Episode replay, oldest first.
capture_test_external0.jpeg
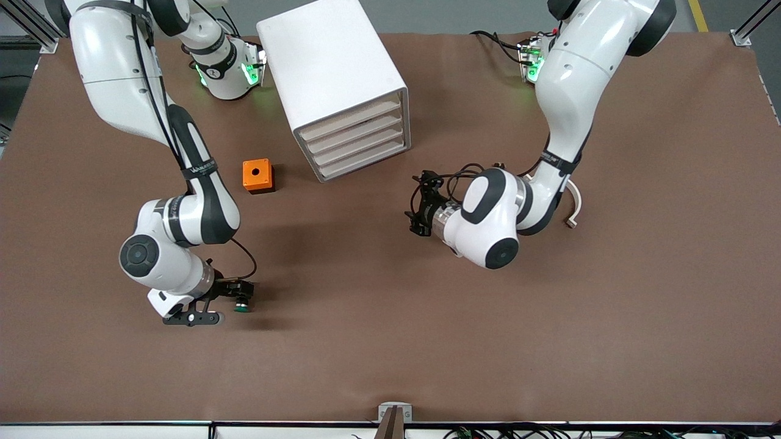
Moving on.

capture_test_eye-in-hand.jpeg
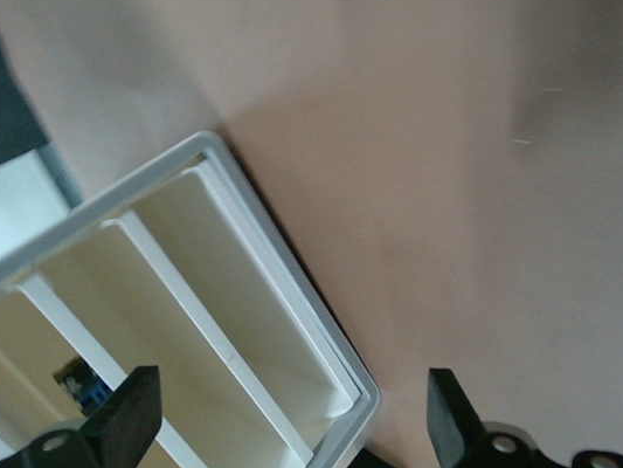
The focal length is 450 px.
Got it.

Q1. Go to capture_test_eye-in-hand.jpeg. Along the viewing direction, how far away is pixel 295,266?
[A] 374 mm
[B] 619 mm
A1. A

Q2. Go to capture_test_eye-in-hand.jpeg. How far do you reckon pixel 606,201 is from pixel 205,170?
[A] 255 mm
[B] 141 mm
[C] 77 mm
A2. A

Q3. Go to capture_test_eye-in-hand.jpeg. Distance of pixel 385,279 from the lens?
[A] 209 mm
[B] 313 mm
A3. B

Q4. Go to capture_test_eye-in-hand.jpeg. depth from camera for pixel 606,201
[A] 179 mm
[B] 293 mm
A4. A

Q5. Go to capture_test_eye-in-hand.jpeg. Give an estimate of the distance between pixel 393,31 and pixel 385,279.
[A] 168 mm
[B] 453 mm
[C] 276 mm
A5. A

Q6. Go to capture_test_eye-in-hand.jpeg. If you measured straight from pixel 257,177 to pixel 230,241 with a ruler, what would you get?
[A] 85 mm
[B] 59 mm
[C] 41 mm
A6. B

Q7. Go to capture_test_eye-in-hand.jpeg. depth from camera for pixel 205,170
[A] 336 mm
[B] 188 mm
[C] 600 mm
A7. A

